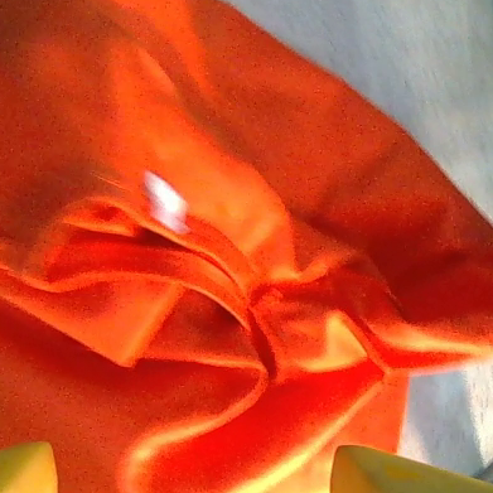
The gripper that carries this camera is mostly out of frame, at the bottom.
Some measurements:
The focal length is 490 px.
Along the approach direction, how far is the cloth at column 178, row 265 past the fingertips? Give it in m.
0.12 m.
